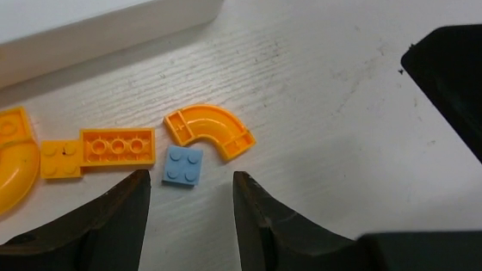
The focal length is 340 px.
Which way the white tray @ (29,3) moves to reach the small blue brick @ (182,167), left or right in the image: right.
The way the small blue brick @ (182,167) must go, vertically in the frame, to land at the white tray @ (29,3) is up.
